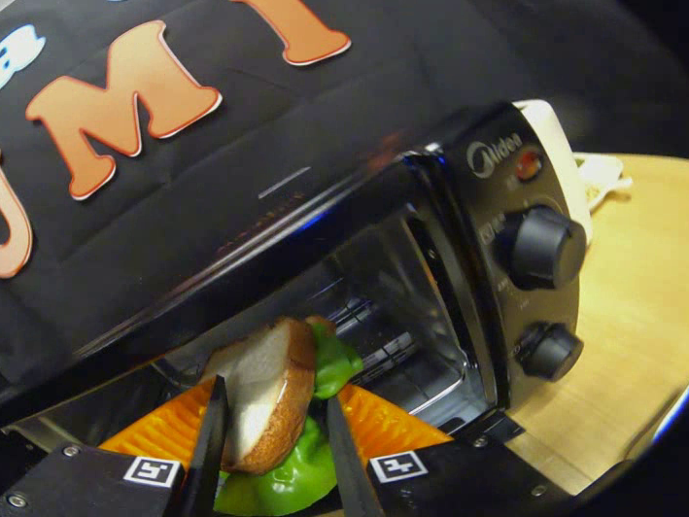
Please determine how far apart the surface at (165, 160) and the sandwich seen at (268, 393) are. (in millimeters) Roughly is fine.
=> about 493 millimeters
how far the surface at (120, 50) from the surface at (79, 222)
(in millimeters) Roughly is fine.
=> about 394 millimeters
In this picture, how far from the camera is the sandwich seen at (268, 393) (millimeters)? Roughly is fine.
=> about 105 millimeters
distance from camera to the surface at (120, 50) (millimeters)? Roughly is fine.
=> about 351 millimeters
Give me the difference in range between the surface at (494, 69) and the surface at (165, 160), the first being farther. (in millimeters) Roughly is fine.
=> about 139 millimeters
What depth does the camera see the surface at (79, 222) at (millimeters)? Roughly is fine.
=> about 419 millimeters
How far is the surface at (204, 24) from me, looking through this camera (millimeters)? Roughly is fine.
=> about 388 millimeters
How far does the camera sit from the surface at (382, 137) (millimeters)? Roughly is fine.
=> about 538 millimeters
